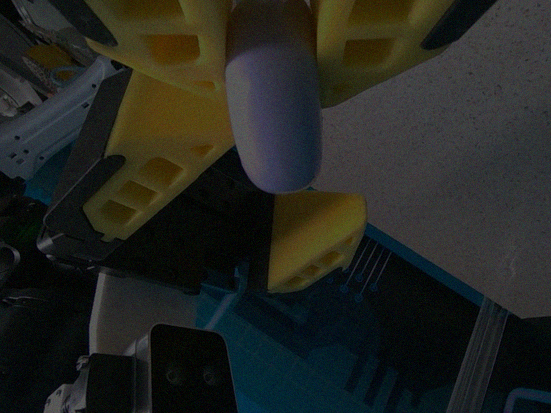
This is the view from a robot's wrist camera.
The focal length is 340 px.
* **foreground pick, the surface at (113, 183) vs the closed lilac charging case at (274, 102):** closed lilac charging case at (274, 102)
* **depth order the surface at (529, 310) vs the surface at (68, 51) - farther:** surface at (68, 51)
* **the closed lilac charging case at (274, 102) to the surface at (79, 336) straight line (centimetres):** 17.5
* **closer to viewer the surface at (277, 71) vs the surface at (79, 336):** surface at (277, 71)
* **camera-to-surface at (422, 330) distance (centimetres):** 70.3
